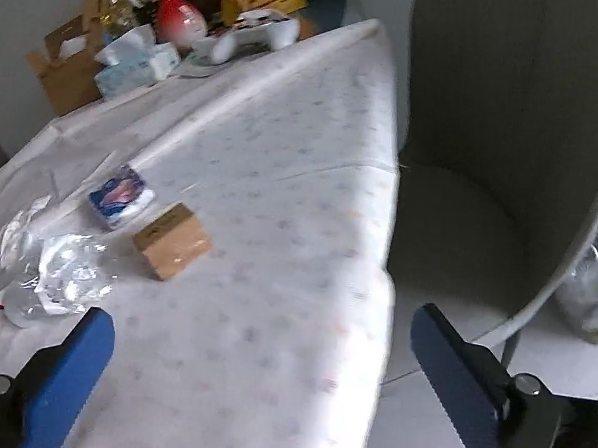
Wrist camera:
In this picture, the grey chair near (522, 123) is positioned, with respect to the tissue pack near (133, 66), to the right.
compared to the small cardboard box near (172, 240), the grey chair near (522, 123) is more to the right in this shot.
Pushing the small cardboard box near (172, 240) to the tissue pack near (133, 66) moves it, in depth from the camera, farther
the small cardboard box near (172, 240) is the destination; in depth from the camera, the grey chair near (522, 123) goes closer
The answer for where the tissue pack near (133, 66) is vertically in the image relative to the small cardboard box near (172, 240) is up.
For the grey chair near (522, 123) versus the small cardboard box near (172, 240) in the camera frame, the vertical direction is up.
